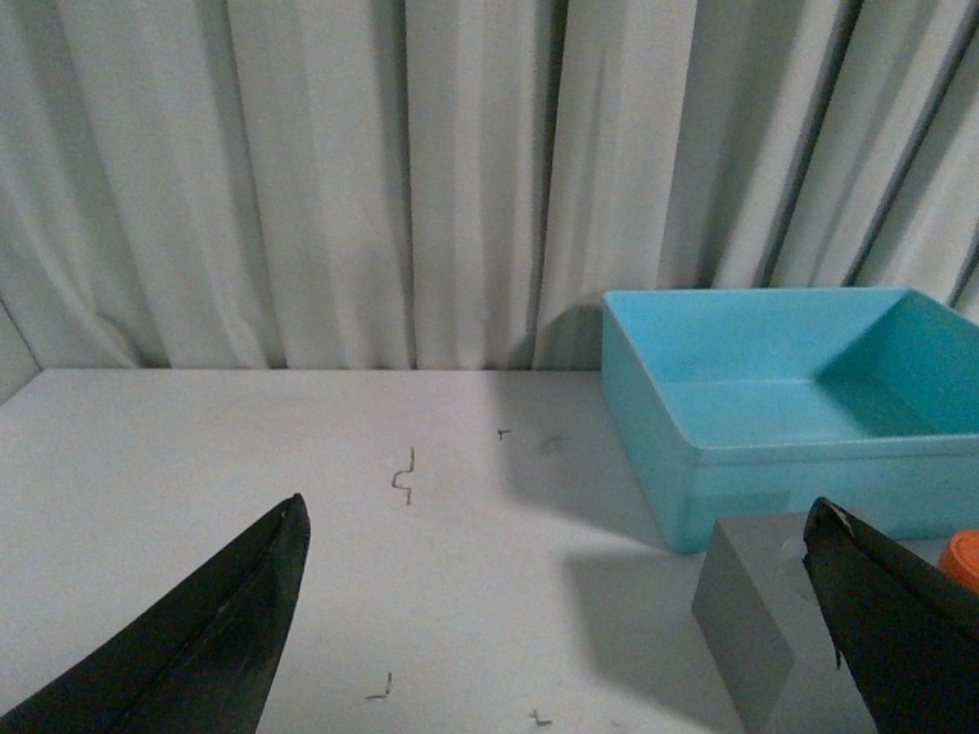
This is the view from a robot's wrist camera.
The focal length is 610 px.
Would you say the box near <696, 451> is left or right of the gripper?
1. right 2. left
1
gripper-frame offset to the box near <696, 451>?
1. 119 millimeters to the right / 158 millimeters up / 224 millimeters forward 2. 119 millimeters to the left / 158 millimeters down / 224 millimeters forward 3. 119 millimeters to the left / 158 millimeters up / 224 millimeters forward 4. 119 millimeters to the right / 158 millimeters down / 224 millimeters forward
4
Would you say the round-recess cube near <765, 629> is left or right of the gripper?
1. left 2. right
2
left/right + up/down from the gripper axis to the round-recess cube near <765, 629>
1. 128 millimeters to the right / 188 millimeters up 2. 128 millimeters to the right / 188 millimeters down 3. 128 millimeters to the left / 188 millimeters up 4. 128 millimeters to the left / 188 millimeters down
2
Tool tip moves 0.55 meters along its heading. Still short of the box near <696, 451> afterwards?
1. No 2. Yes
1
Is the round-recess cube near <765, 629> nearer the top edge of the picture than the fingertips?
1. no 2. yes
1
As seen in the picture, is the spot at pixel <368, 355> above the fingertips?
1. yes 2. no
1
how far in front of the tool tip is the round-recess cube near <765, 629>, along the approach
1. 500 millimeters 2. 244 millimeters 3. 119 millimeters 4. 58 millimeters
3
